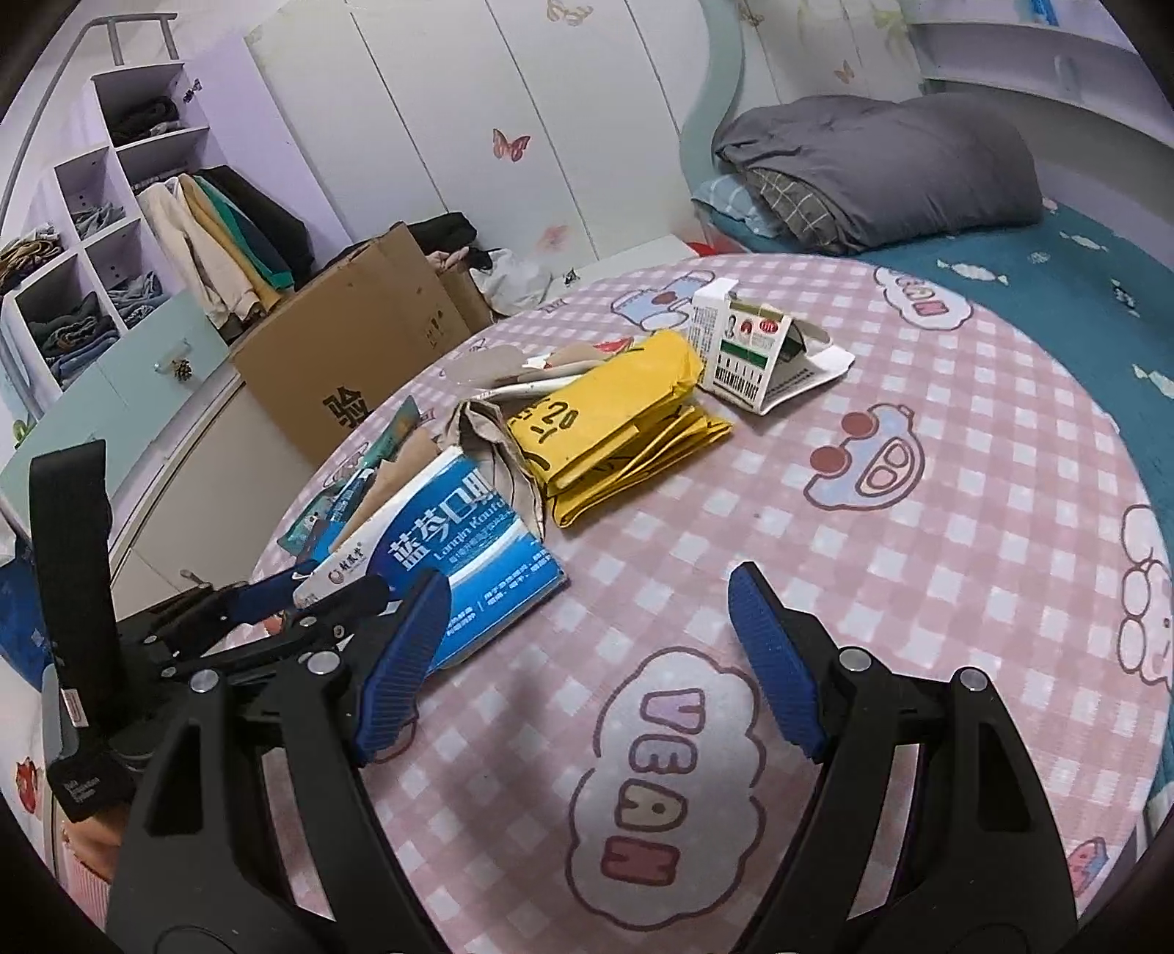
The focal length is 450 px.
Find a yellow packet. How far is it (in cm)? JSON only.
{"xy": [588, 419], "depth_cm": 18.7}
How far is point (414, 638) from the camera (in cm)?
8.8
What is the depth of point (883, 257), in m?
0.768
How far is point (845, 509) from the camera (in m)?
0.153
